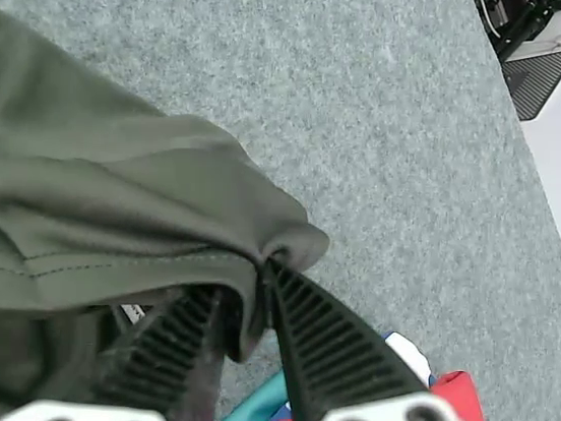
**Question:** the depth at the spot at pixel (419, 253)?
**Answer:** approximately 35.4 cm

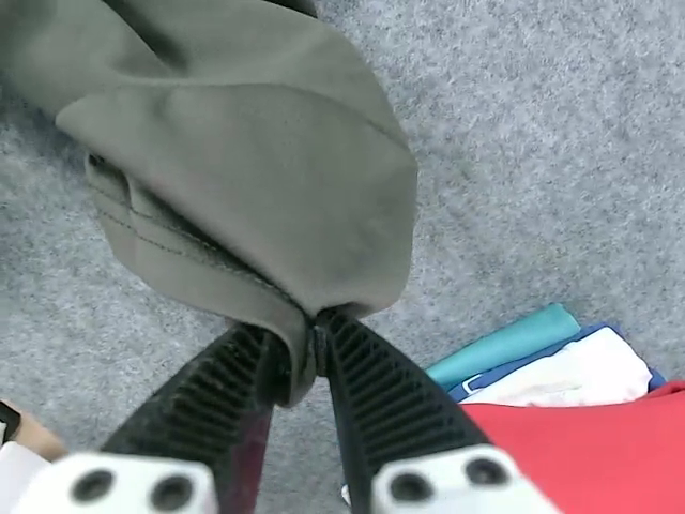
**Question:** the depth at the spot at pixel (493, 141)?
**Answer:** approximately 25.6 cm

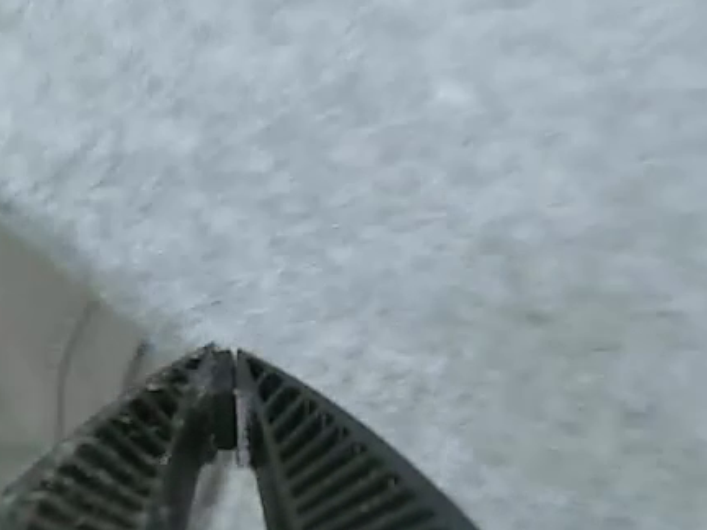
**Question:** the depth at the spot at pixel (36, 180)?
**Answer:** approximately 24.0 cm

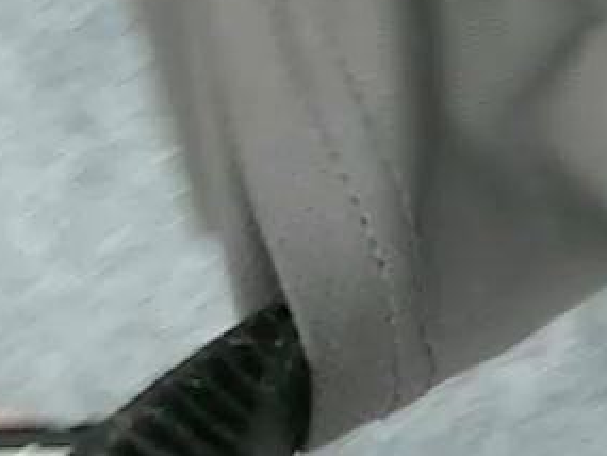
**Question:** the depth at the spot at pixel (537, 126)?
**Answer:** approximately 18.4 cm

